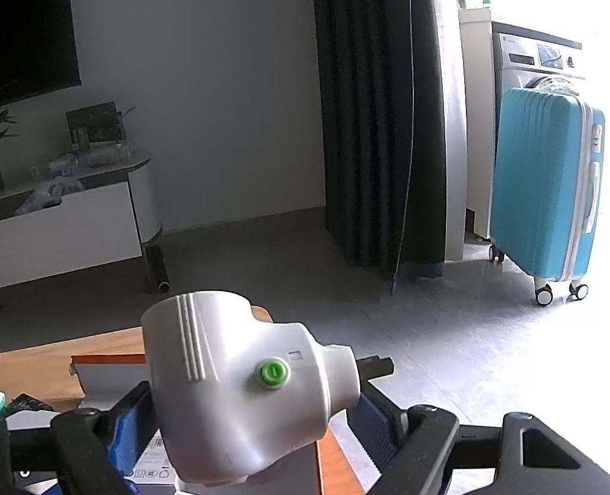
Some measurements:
(1) At what distance from the camera does the spot at (x=19, y=142) appear?
Solution: Approximately 1.29 metres.
(2) closer to camera: the spot at (x=100, y=106) or the spot at (x=285, y=248)?
Solution: I'd say the spot at (x=100, y=106).
(3) Which is further off, the spot at (x=13, y=331) or the spot at (x=58, y=405)?
Solution: Probably the spot at (x=13, y=331).
(4) Depth reading at the spot at (x=109, y=15)?
Solution: I'd say 1.26 metres.
